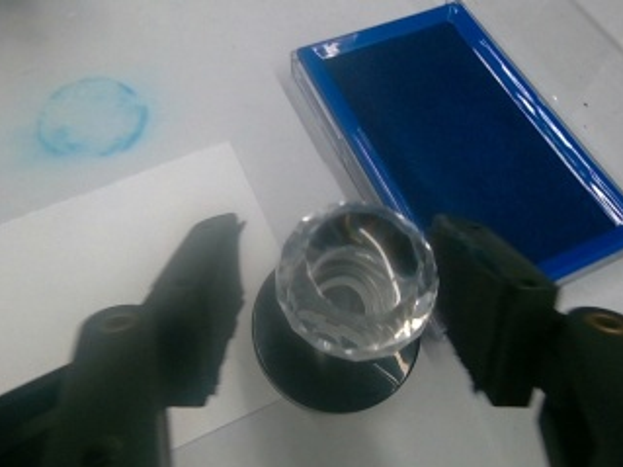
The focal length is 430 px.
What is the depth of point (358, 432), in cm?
13.9
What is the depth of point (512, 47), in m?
0.210
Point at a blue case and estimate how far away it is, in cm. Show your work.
Location: (456, 143)
Edge pixels: (357, 34), (564, 277)
Size in pixels = √((564 − 357)² + (277 − 34)²) = 319 px
Real size ≈ 13.1 cm
Distance from the camera = focal length × real size / size in pixels = 430 × 13.1 / 319 = 17.7 cm
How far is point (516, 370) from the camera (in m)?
0.074
